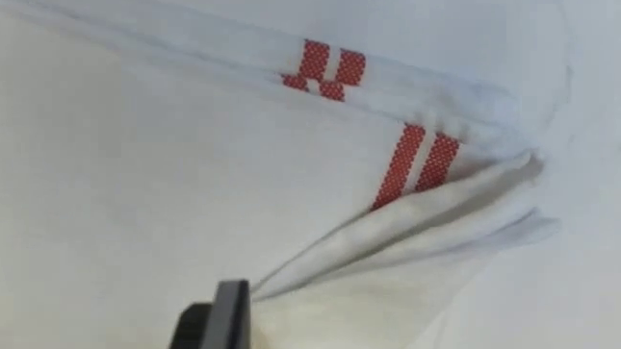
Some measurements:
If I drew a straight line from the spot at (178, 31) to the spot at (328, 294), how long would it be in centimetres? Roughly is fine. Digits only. 13
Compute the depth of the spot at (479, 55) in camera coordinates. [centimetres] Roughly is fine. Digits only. 28
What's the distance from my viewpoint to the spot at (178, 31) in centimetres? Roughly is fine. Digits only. 26
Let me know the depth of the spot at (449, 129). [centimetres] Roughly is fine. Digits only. 29
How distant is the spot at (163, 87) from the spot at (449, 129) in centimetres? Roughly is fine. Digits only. 11
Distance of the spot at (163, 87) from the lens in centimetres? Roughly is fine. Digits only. 26
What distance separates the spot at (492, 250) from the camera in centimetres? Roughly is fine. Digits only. 31
